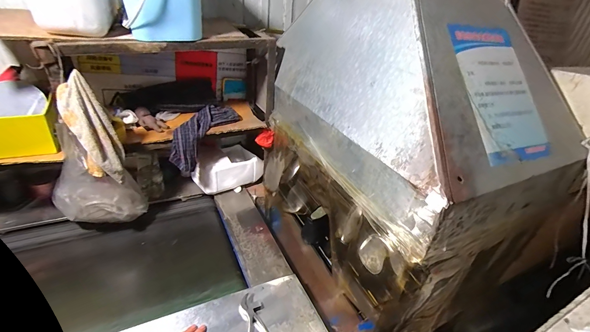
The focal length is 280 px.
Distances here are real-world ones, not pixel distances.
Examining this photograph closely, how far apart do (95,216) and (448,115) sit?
944 millimetres

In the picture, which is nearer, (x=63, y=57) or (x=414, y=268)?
(x=414, y=268)

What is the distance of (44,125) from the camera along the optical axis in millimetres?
720

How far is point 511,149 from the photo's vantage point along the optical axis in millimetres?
555

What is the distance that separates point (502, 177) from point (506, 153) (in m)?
0.057

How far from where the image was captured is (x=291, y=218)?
111.1 centimetres

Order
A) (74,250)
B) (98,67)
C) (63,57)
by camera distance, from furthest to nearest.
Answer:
1. (98,67)
2. (74,250)
3. (63,57)

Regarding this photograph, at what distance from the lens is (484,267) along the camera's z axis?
72.0 centimetres

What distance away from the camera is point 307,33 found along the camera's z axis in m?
0.877

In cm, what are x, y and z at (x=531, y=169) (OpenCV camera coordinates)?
(46.6, 0.6, 55.6)

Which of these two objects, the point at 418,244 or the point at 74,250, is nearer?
the point at 418,244

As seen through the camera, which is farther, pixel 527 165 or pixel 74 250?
pixel 74 250

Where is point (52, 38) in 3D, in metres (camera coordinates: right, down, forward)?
(-0.572, -0.302, 0.666)

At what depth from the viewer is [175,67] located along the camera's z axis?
40.10 inches

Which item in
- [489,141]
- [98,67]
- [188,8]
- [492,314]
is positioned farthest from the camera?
[492,314]

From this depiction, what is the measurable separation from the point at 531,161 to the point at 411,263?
12.35 inches

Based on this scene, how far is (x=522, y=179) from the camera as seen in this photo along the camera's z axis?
0.541 meters

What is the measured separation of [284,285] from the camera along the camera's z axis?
769 mm

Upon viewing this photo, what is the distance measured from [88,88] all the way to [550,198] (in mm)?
1123

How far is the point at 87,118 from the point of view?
2.290 feet

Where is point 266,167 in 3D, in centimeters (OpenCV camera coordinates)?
(-11.5, 0.6, 115.4)

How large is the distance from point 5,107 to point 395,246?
3.429 ft

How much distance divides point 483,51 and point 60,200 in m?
1.174
